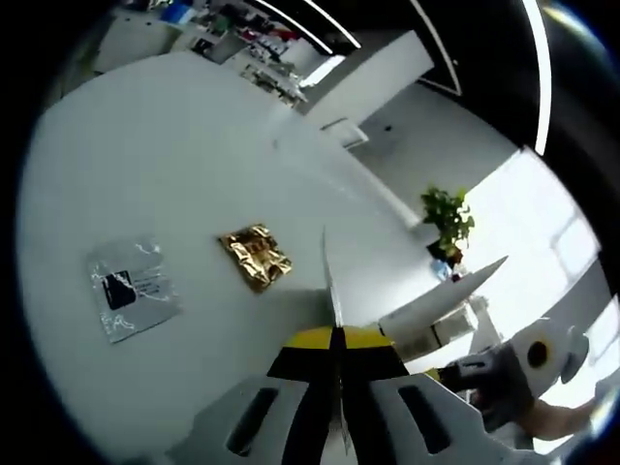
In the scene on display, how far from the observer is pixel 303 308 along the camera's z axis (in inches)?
7.42

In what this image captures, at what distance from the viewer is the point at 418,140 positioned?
7.944ft

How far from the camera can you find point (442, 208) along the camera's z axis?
91.4 centimetres

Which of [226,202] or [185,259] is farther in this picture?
[226,202]

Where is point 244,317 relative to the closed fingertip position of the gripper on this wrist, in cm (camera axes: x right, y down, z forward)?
(-6.3, 1.0, 1.5)

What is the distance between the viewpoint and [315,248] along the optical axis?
0.270m

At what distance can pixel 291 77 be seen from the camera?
3.304 m

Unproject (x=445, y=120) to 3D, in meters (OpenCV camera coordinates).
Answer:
(1.634, -1.667, 2.222)

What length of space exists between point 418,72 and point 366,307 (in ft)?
9.978

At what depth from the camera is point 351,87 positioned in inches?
79.09

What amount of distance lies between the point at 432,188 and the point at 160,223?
1.120 m

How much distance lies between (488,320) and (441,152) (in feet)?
6.918

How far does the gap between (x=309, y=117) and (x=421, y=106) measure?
1.731 metres

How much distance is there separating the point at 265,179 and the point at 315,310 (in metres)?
0.198

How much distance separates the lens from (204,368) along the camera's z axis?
92 millimetres

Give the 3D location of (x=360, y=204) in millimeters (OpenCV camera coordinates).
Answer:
(87, -93, 567)

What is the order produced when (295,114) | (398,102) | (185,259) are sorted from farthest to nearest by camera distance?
1. (398,102)
2. (295,114)
3. (185,259)

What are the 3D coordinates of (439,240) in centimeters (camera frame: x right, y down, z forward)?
(59.9, 1.3, 101.2)

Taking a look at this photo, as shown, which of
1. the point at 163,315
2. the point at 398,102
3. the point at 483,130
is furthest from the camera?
the point at 398,102

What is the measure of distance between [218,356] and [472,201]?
2600 millimetres

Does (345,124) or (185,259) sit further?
(345,124)

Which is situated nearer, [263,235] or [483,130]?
[263,235]

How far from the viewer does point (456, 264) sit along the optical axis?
1.410 metres

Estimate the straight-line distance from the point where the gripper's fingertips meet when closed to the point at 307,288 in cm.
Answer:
9.0

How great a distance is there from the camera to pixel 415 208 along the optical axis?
2.419m

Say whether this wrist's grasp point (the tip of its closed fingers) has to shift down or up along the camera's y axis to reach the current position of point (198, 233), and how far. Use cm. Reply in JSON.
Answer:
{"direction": "up", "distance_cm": 5.4}

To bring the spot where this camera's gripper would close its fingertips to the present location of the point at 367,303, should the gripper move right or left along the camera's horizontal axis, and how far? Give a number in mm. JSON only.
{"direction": "right", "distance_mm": 56}
